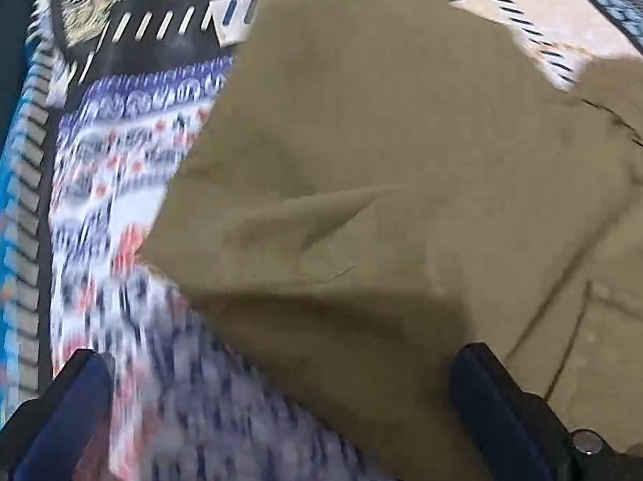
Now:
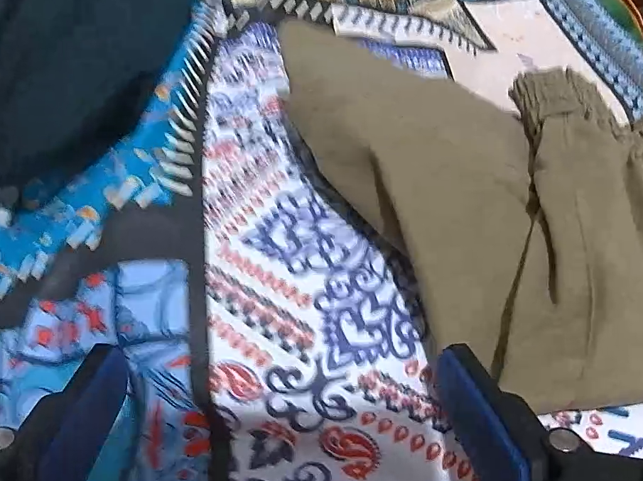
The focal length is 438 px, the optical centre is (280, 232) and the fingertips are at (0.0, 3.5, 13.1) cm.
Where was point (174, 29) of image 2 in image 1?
[4, 110]
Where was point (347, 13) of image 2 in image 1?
[235, 8]
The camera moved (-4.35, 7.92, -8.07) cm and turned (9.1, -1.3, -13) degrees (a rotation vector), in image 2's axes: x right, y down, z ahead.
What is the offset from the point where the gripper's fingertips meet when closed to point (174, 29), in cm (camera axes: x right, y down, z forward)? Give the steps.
In image 1: (4, 110)
Lens distortion: too large to triangulate
Estimated depth ≈ 26.0 cm
Right of the camera ≈ -7.0 cm
Down from the camera ≈ -13.4 cm
Offset = (right, down, depth) - fingertips = (-7.0, -13.4, 26.0) - (0.0, 3.5, 13.1) = (-7.0, -16.9, 12.9) cm
Between the fingers? no
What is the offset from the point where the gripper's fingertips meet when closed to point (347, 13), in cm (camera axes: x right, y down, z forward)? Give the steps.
In image 1: (235, 8)
Lens distortion: too large to triangulate
Estimated depth ≈ 27.6 cm
Right of the camera ≈ 4.7 cm
Down from the camera ≈ -15.3 cm
Offset = (right, down, depth) - fingertips = (4.7, -15.3, 27.6) - (0.0, 3.5, 13.1) = (4.7, -18.8, 14.5) cm
Between the fingers? no
